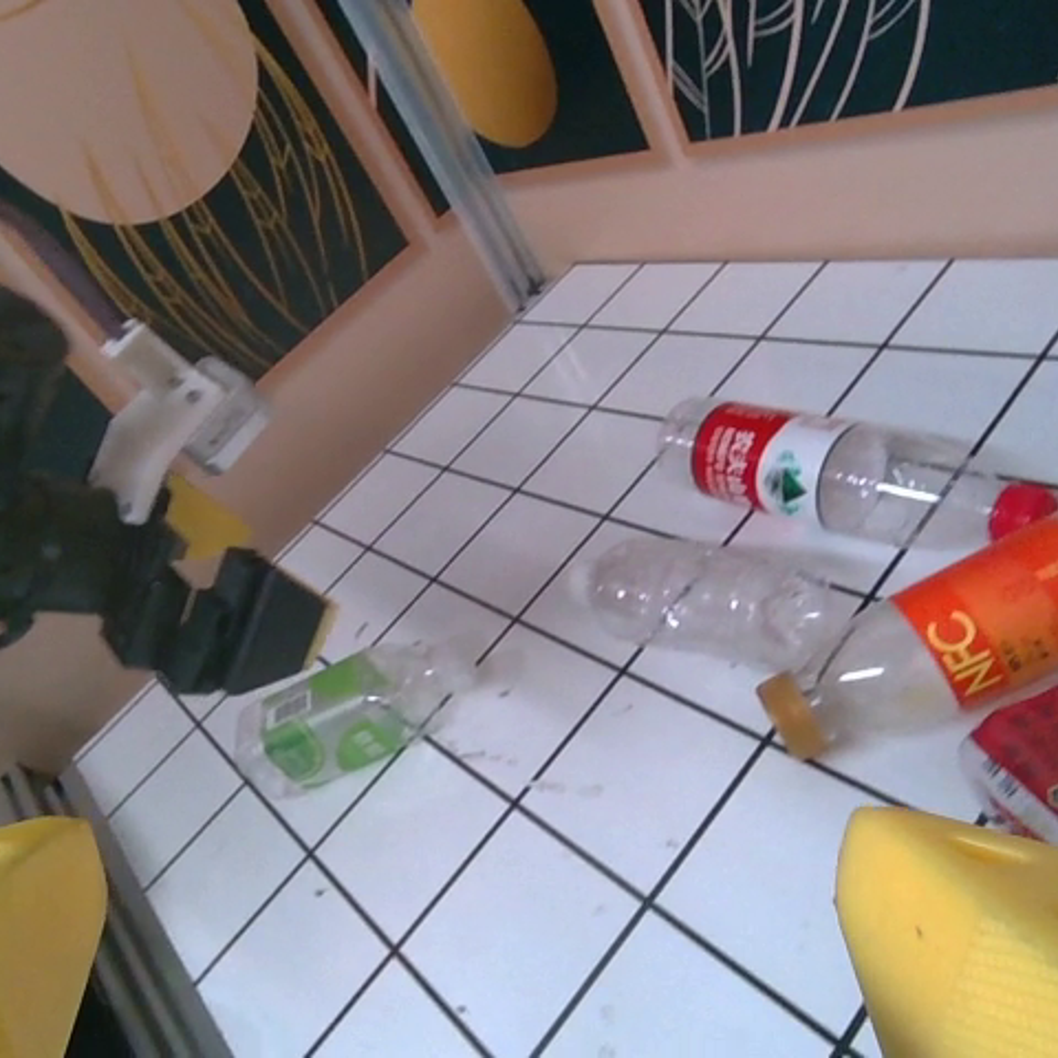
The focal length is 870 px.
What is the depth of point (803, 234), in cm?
70.6
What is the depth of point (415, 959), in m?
0.450
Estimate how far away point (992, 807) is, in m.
0.323
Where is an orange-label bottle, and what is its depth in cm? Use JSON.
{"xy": [1001, 618], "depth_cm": 36.1}
